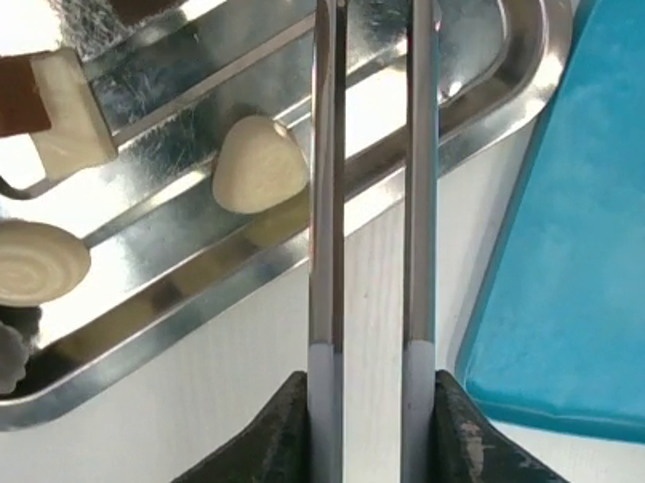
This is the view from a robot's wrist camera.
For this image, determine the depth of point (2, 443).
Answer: 25.5 cm.
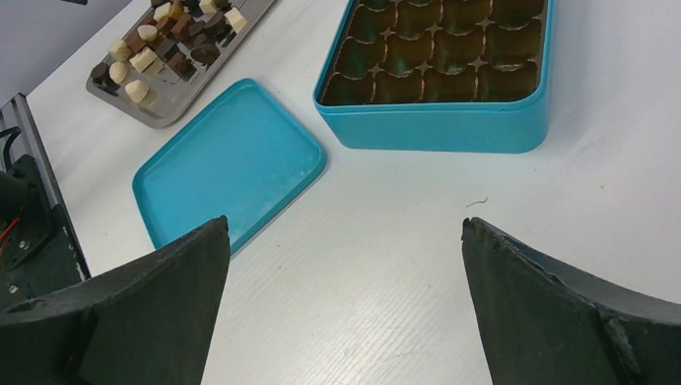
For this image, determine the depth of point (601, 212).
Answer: 28.2 cm.
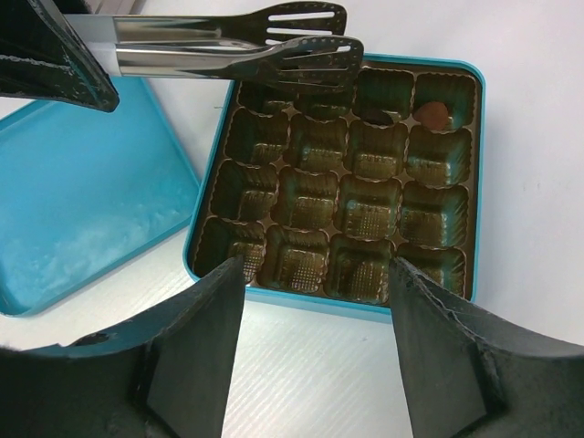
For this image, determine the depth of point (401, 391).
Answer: 26.2 cm.
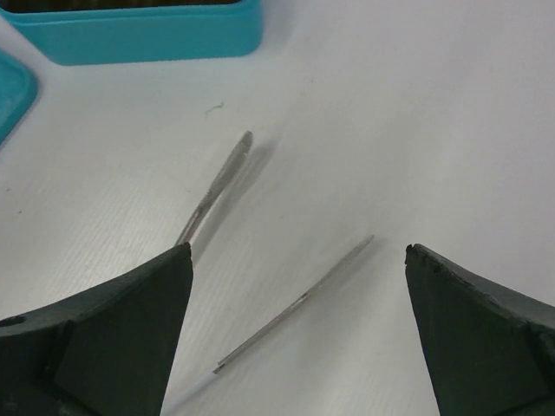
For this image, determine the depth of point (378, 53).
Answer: 32.0 cm.
